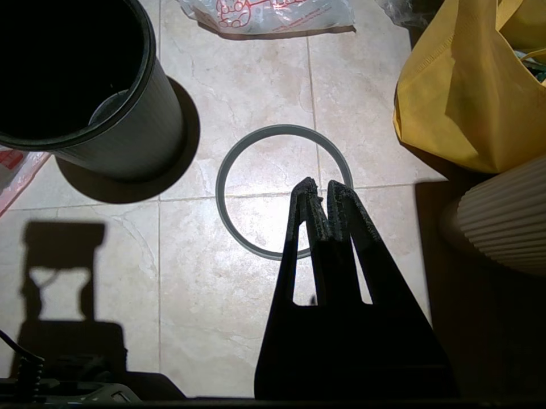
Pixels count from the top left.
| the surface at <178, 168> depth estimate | 71.1 centimeters. |
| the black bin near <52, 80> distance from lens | 62.1 centimeters. |
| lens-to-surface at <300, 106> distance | 71.9 centimeters. |
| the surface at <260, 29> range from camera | 72.3 centimeters. |
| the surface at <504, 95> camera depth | 42.5 centimeters. |
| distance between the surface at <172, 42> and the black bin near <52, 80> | 24.4 centimeters. |
